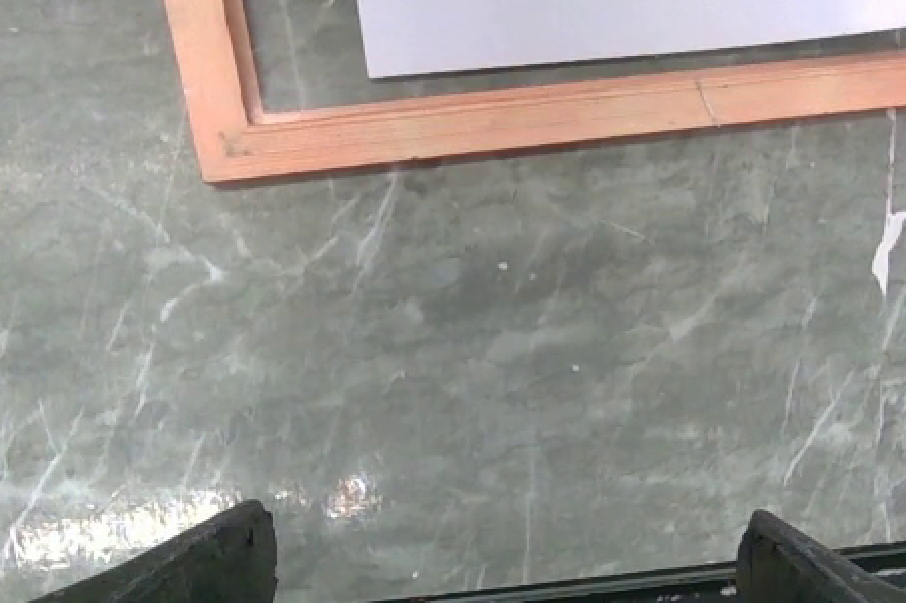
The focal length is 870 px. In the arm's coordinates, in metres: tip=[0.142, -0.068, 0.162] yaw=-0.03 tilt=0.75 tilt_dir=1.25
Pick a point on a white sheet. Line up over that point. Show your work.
White sheet: at (482, 1)
Going straight down, the gripper lands at: (407, 391)
Gap right in the picture: about 0.024 m
Gap up in the picture: about 0.127 m
Picture right, in the arm's axes = (cos(yaw), sin(yaw)) = (cos(-0.03), sin(-0.03)) = (1.000, -0.030)
Picture up, in the arm's axes = (-sin(yaw), cos(yaw)) = (0.030, 1.000)
Move = gap right * picture right + gap up * picture up = 0.024 * (1.000, -0.030) + 0.127 * (0.030, 1.000) = (0.028, 0.126) m
New position = tip + move = (0.142, -0.068) + (0.028, 0.126) = (0.170, 0.058) m
Distance to move = sqrt(0.028^2 + 0.126^2) = 0.129 m
Lined up already (within 0.02 m)? 0.129 >= 0.02, so no
